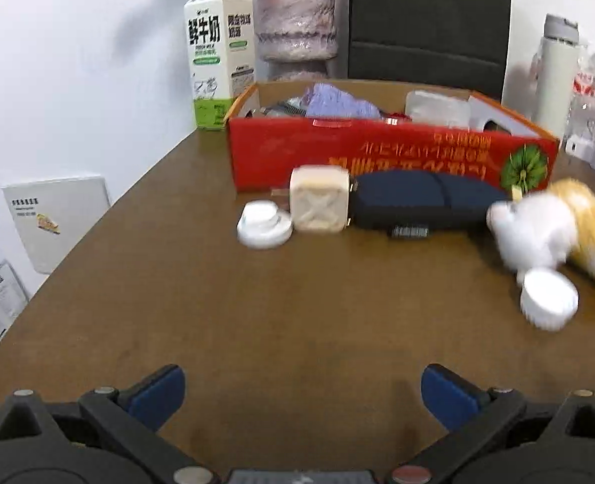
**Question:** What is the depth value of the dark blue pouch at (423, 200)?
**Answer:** Around 26.9cm

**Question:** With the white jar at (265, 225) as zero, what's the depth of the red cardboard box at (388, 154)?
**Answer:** Around 5.0cm

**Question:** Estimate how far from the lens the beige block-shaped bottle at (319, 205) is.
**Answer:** Around 27.2cm

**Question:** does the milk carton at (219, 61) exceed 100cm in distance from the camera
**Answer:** No

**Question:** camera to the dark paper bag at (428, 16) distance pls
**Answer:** Around 47.5cm

